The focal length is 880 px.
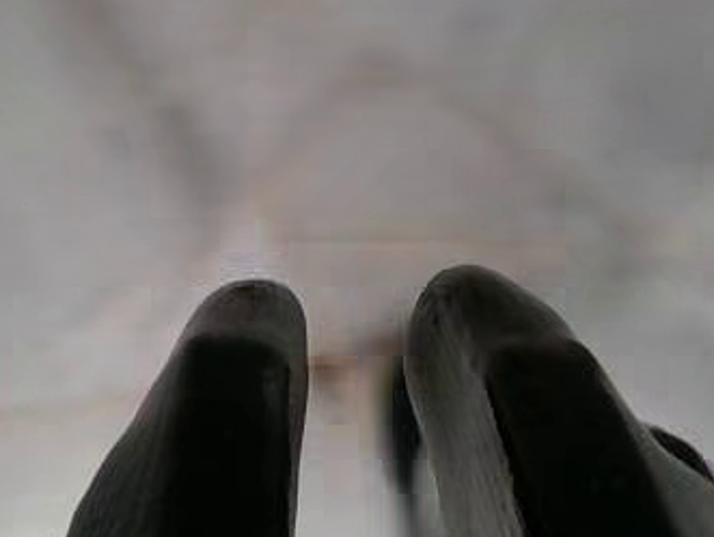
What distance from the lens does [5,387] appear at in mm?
662

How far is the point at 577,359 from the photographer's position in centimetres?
7.6

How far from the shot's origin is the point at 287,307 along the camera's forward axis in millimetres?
104

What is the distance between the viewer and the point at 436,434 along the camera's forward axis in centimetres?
8.7

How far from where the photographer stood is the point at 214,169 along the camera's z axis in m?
0.65

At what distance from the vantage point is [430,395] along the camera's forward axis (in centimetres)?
8.9

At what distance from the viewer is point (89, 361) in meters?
0.66

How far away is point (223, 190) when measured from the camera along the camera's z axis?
64.9cm

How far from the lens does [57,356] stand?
659 mm
